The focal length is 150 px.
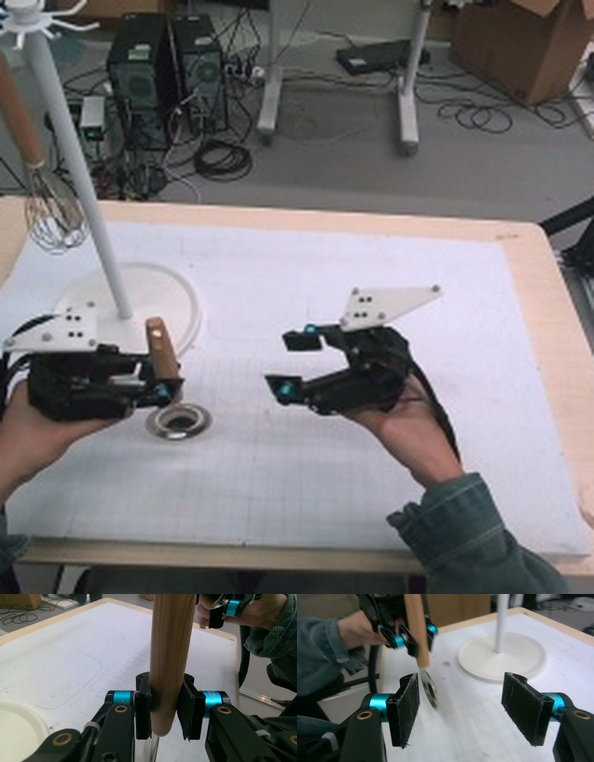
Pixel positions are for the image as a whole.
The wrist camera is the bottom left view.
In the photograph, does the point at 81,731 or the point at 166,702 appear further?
the point at 81,731

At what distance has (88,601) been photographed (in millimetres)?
2265

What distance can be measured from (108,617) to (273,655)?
46.1 cm

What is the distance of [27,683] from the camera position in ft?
0.879

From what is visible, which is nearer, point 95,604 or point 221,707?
point 221,707

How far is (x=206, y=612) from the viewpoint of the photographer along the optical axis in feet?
0.822

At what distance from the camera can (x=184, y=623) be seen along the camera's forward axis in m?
0.069

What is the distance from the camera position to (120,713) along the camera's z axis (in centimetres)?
6.8

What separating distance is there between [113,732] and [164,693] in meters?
0.040

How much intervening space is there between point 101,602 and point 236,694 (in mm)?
601

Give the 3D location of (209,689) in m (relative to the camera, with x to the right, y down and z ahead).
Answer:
(0.129, 0.025, 0.321)

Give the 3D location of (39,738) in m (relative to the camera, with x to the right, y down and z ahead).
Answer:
(-0.142, 0.078, 0.196)

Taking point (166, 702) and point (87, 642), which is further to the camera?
point (87, 642)

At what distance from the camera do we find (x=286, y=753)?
0.174ft

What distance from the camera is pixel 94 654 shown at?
1.163ft

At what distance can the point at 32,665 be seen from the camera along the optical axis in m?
0.302

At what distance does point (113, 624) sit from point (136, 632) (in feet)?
0.275
